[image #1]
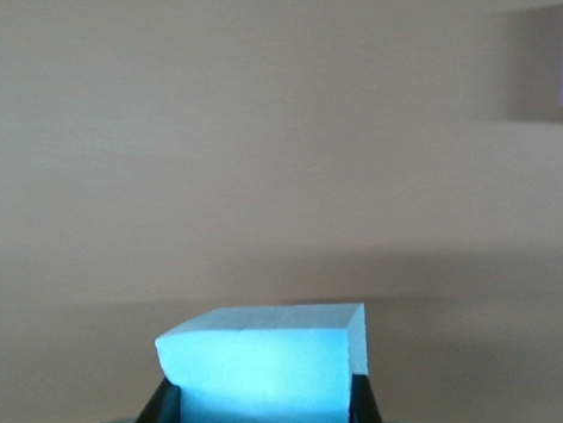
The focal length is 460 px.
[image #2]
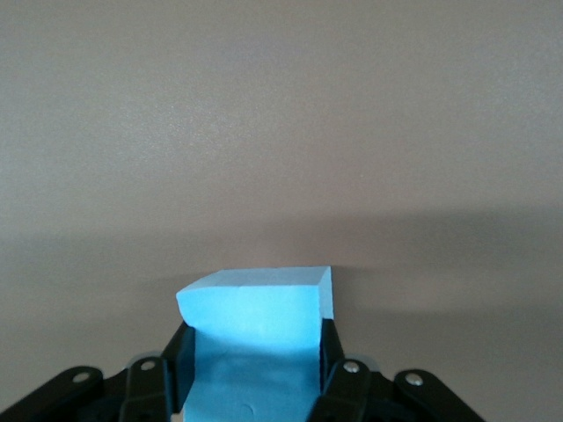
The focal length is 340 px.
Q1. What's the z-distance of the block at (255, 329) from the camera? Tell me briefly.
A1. About 13.6 cm from the camera.

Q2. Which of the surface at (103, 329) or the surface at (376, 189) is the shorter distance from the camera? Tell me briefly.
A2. The surface at (376, 189), it seems.

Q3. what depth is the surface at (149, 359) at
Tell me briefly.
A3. I'd say 12.1 cm.

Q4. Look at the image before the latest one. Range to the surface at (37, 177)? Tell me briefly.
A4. I'd say 27.0 cm.

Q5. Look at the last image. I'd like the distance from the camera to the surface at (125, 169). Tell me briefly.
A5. It's roughly 19.4 cm from the lens.

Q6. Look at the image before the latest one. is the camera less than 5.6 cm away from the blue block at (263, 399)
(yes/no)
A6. No.

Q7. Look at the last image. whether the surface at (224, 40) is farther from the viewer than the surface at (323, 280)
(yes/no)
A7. Yes.

